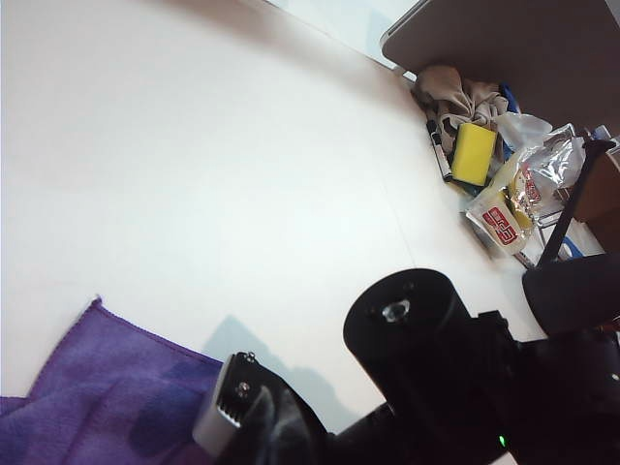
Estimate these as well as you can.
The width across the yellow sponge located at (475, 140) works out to 6.9 centimetres.
